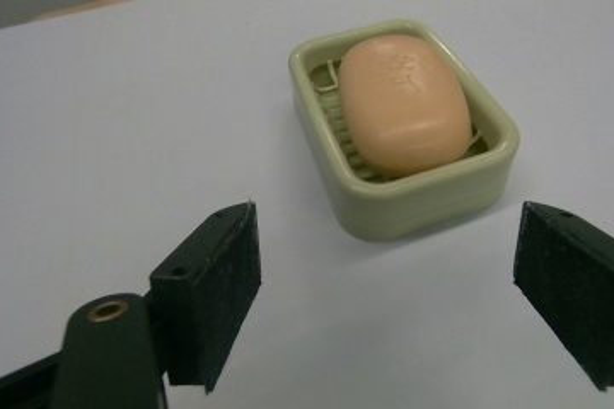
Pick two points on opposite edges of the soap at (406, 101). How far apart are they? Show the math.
Real size ≈ 5.7 cm
Opposite edges: (344, 119), (461, 86)
Apparent size = sqrt((461 - 344)^2 + (119 - 86)^2) = 122 px
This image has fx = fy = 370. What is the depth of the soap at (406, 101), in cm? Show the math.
Depth = focal length * real size / apparent size = 370 * 5.7 / 122 = 17.3 cm
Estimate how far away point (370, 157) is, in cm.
16.6
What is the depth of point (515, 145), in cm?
15.9
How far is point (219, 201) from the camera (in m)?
0.194
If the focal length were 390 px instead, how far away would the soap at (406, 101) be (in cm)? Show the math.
Depth = focal length * real size / apparent size = 390 * 5.7 / 122 = 18.2 cm
